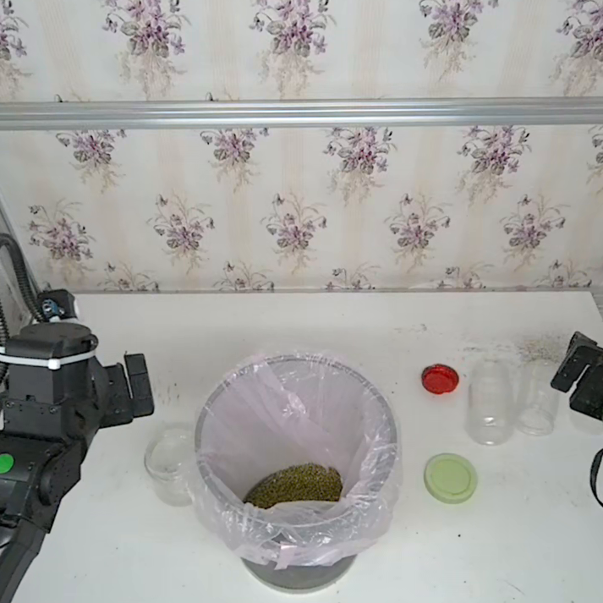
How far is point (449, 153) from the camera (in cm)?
106.2
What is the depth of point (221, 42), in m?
0.92
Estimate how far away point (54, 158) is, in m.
1.04
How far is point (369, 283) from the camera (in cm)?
127.6
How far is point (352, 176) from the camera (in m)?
1.09
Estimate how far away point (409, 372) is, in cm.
110.5
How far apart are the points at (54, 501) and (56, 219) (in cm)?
80.0
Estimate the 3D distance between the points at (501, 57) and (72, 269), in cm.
86.2
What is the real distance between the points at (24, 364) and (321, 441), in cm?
46.0
